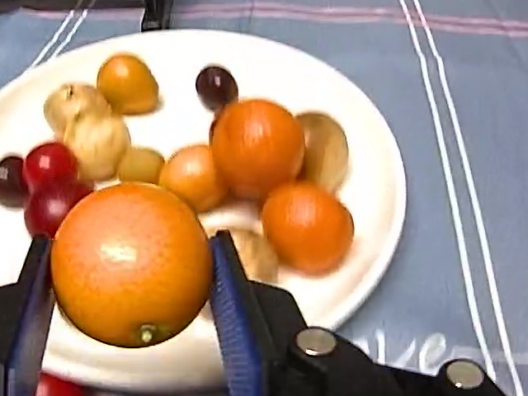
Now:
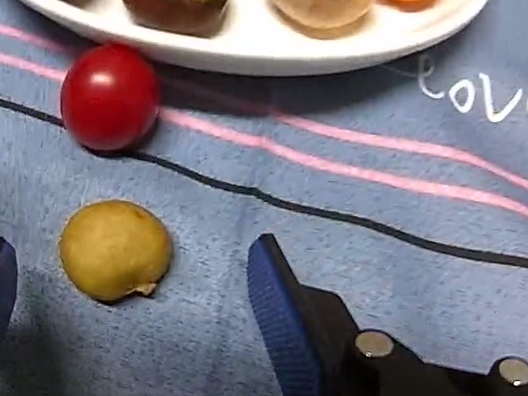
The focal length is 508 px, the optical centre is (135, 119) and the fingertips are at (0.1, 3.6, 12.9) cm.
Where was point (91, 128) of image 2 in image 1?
out of view
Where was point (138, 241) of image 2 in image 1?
out of view
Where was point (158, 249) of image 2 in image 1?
out of view
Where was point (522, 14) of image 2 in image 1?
[439, 239]
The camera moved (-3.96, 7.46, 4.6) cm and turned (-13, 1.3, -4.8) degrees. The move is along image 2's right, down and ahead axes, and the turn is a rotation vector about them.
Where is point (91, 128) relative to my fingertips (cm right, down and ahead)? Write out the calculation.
Match in image 1: out of view, so can't triangulate
Depth by eye ~ 15.3 cm
Right of the camera = (x - centre x) * depth / focal length = (91 - 135) * 15.3 / 508 = -1.3 cm
Down from the camera = (y - centre y) * depth / focal length = (128 - 119) * 15.3 / 508 = 0.3 cm
Offset = (right, down, depth) - fingertips = (-1.3, 0.3, 15.3) - (0.1, 3.6, 12.9) = (-1.4, -3.3, 2.4) cm
Between the fingers? no
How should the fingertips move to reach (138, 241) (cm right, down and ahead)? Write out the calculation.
Match in image 1: out of view, so can't triangulate
Depth by eye ~ 12.6 cm
Right of the camera = (x - centre x) * depth / focal length = (138 - 135) * 12.6 / 508 = 0.1 cm
Down from the camera = (y - centre y) * depth / focal length = (241 - 119) * 12.6 / 508 = 3.0 cm
Offset = (right, down, depth) - fingertips = (0.1, 3.0, 12.6) - (0.1, 3.6, 12.9) = (0.0, -0.6, -0.3) cm
Between the fingers? yes
